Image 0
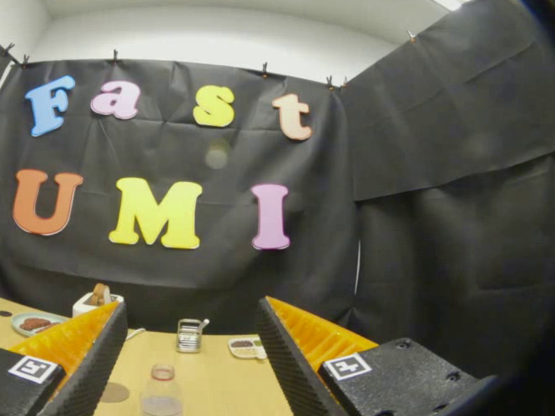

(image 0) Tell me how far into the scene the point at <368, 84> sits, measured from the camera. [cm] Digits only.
125.1
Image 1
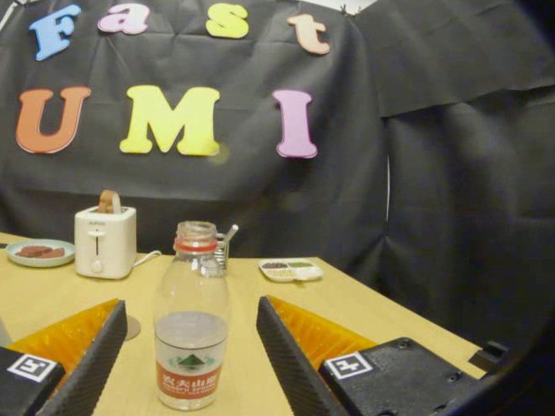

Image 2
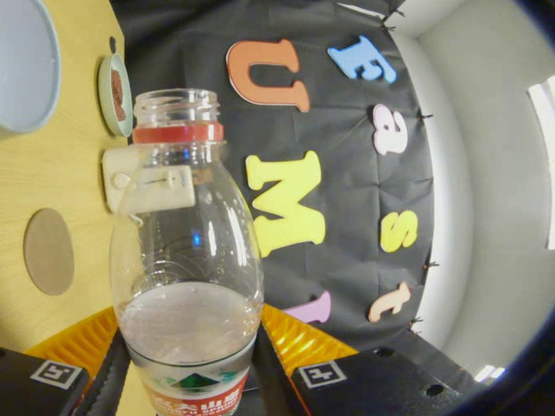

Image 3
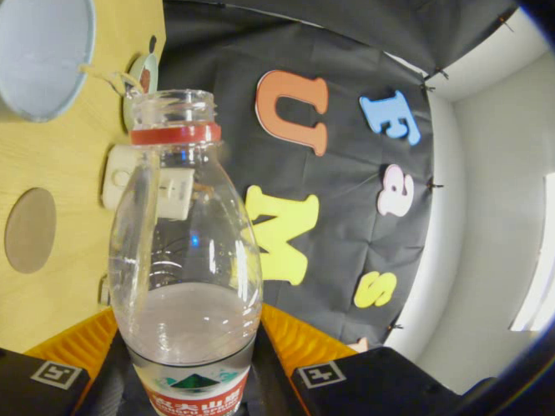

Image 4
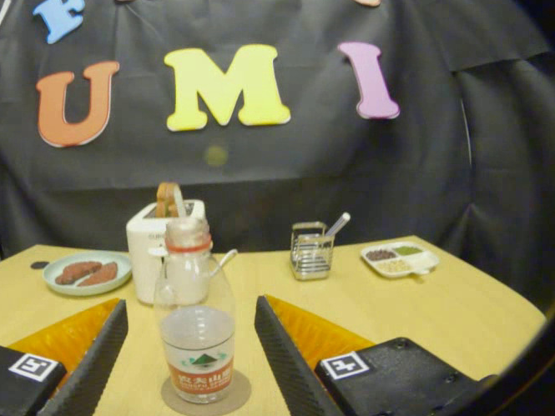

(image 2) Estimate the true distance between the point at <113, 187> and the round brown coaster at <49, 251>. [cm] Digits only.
21.8
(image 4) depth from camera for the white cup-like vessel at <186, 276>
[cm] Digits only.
16.3
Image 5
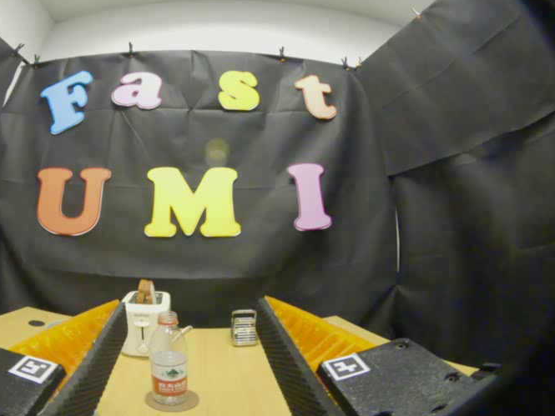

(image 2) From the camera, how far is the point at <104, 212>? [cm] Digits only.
39.1
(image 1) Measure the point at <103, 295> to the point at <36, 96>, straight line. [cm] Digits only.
98.9
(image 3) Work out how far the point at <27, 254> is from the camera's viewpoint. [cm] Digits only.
19.0
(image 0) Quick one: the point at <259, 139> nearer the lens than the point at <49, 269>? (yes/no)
no
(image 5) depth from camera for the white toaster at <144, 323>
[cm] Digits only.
52.3
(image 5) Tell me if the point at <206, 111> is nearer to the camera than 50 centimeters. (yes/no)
no
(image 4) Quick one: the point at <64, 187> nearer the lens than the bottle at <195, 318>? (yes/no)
no
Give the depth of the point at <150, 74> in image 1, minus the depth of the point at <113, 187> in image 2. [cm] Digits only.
44.0
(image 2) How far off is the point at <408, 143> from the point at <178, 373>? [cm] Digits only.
139.4
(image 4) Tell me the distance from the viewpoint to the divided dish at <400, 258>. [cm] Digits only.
57.8
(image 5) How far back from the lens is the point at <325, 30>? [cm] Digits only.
188.4
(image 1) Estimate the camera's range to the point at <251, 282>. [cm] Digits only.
62.3
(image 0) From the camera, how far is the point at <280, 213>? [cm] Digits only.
112.0
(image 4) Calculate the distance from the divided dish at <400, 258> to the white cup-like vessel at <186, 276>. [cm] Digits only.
54.7
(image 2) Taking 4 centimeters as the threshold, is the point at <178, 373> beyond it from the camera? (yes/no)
yes
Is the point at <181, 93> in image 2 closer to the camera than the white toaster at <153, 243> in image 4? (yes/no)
yes
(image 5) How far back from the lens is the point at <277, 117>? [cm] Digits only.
115.5
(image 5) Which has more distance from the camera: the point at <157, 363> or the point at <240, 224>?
point at <240, 224>
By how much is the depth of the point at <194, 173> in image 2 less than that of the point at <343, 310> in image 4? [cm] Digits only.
30.7
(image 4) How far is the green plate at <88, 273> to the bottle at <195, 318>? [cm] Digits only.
46.7
